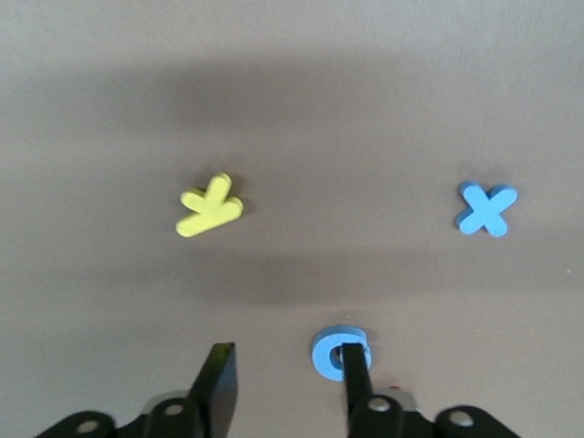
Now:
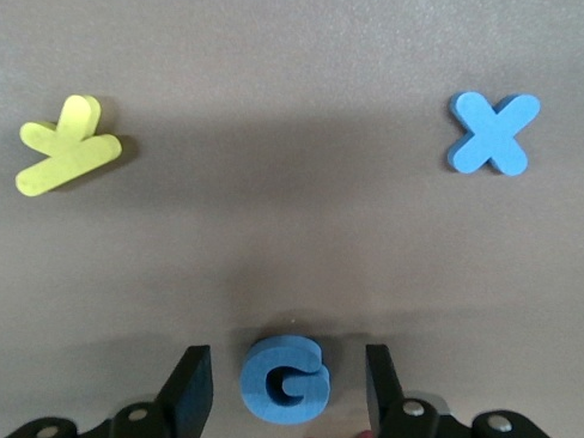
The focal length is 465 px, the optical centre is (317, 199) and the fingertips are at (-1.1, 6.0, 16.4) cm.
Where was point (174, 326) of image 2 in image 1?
[271, 316]
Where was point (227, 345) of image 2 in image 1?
[306, 330]
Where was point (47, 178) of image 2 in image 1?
[197, 227]
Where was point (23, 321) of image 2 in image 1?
[174, 312]
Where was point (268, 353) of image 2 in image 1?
[332, 337]
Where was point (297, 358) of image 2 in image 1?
[351, 341]
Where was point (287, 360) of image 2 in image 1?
[344, 342]
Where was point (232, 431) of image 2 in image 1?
[305, 385]
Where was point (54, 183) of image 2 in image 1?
[201, 230]
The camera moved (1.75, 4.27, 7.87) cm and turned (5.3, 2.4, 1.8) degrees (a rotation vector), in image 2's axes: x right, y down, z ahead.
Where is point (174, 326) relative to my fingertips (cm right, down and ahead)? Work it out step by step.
Same point in image 1: (271, 316)
Lens distortion: small
Without the rotation = (271, 316) rotated by (-5.3, -2.4, -1.8) degrees = (254, 365)
Parallax in x = 254 - 174 = 80 px
Pixels from centre = 254 - 317 = -63 px
Depth = (focal length * move right - pixels from centre * move ahead) / parallax = (465 * 1.75 - (-63) * 7.87) / 80 = (813.75 - (-495.81)) / 80 = 1309.56 / 80 = 16.4 cm
Right of the camera = (x - centre x) * depth / focal length = (174 - 317) * 16.4 / 465 = -5.0 cm
Down from the camera = (y - centre y) * depth / focal length = (326 - 199) * 16.4 / 465 = 4.5 cm
Offset = (right, down, depth) - fingertips = (-5.0, 4.5, 16.4) - (-1.1, 6.0, 16.4) = (-3.9, -1.5, 0.0) cm
Between the fingers? maybe
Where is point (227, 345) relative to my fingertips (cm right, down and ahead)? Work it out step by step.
Same point in image 1: (306, 330)
Lens distortion: small
Without the rotation = (306, 330) rotated by (-5.3, -2.4, -1.8) degrees = (291, 379)
Parallax in x = 291 - 227 = 64 px
Pixels from centre = 291 - 317 = -26 px
Depth = (focal length * move right - pixels from centre * move ahead) / parallax = (465 * 1.75 - (-26) * 7.87) / 64 = (813.75 - (-204.62)) / 64 = 1018.37 / 64 = 15.9 cm
Right of the camera = (x - centre x) * depth / focal length = (227 - 317) * 15.9 / 465 = -3.1 cm
Down from the camera = (y - centre y) * depth / focal length = (345 - 199) * 15.9 / 465 = 5.0 cm
Offset = (right, down, depth) - fingertips = (-3.1, 5.0, 15.9) - (-1.1, 6.0, 16.4) = (-2.0, -1.0, -0.5) cm
Between the fingers? maybe
